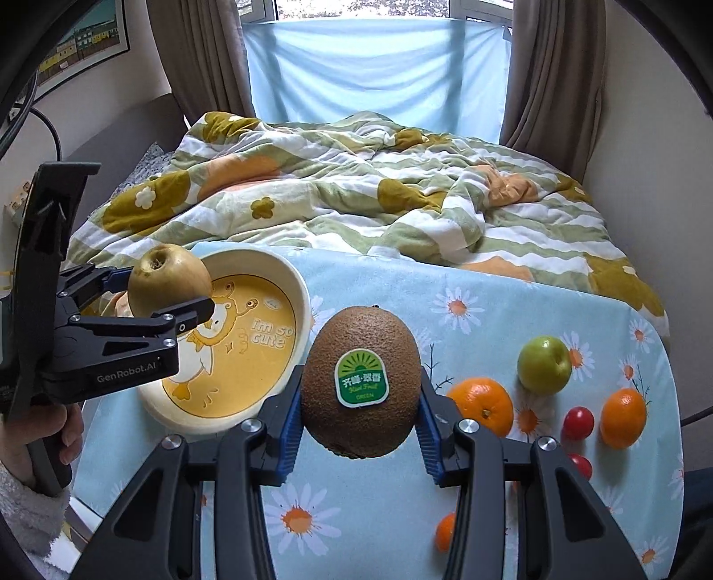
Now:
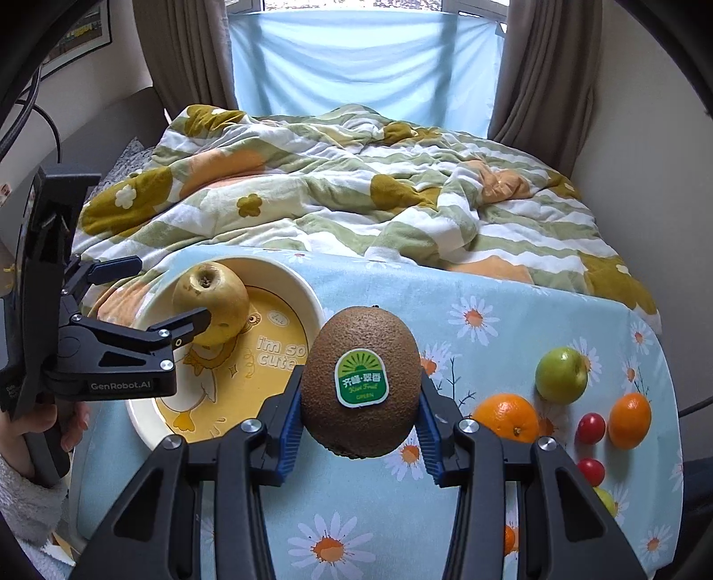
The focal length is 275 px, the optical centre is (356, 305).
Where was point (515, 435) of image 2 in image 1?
[484, 418]
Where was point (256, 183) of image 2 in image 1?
[269, 186]
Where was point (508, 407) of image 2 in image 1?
[479, 389]
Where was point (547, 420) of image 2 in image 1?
[530, 411]
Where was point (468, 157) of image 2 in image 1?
[476, 162]
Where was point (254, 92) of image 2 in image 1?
[270, 99]
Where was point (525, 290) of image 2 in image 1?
[516, 284]
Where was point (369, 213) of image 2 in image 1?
[376, 216]
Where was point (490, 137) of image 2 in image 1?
[502, 143]
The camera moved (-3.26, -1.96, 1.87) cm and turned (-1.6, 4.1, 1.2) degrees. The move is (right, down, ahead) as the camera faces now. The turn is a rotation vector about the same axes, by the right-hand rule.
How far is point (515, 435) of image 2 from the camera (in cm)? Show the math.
In image 1: (484, 418)
Lens distortion: too large to triangulate
Estimated depth ≈ 14.9 cm
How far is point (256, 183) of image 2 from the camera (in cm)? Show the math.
In image 1: (269, 186)
Lens distortion: too large to triangulate
Estimated depth ≈ 61.9 cm
